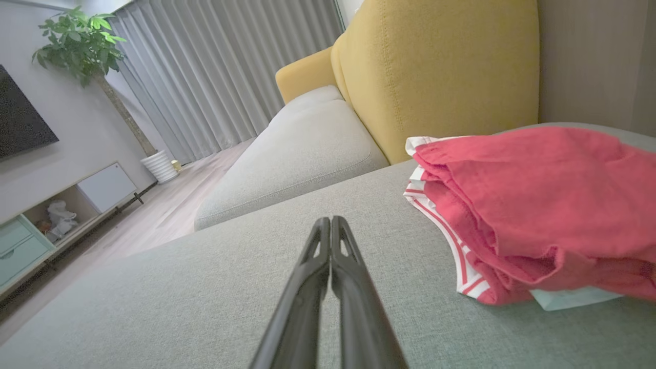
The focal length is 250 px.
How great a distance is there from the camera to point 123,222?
231.7cm

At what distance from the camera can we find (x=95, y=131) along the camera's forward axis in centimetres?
269.8

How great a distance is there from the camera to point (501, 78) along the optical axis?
0.463 m

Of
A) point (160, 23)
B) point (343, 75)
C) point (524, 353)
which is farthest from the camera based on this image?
point (160, 23)

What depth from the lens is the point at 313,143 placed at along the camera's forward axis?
766 millimetres

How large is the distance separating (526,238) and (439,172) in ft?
0.236

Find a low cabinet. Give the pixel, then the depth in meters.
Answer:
(62, 216), 2.058 meters

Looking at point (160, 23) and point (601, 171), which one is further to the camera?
point (160, 23)

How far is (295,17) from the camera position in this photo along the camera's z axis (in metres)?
3.134

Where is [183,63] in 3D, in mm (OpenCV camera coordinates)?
(-1945, -1897, 3314)

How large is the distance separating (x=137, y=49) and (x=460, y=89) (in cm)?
430.0

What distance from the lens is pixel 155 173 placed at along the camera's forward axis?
3.223m

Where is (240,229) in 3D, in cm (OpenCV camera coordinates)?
(-14.4, 4.1, 41.2)

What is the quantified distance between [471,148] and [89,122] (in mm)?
3780

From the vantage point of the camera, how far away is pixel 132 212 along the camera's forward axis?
8.211 ft

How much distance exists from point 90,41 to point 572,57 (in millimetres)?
3889

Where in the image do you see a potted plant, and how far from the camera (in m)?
(76, 41), 2.394 m

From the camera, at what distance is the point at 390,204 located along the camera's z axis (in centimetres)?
31.4

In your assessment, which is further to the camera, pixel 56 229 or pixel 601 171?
pixel 56 229
